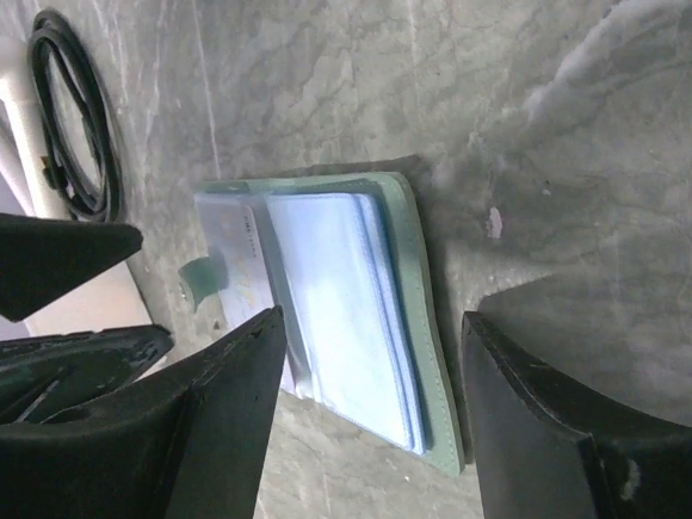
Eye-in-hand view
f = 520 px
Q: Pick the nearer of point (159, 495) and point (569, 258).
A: Point (159, 495)
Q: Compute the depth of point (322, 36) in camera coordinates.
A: 16.1 cm
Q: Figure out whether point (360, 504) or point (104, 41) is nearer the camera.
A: Point (360, 504)
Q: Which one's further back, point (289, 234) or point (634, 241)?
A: Point (289, 234)
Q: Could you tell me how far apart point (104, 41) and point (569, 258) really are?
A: 30.2 cm
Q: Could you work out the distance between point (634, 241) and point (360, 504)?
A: 19.6 cm
